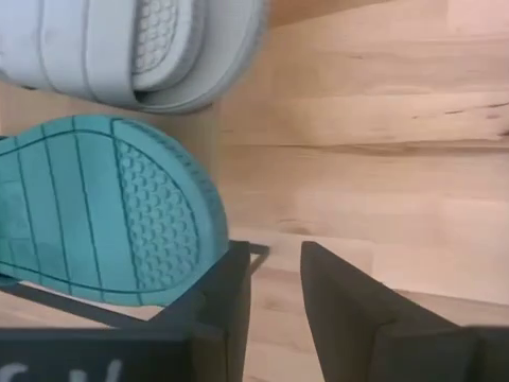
1. For the teal slide at column 72, row 207 to reach the light grey slide at column 150, row 56, which vertical direction in the image does it need to move?
Up.
2. Imagine someone sliding the light grey slide at column 150, row 56 over to the teal slide at column 72, row 207. Right or left, in the image?
Left.
3. Does a forward move of 4 inches take the gripper's fingertips past the teal slide at column 72, row 207? Write 1 for yes and 0 for no.
1
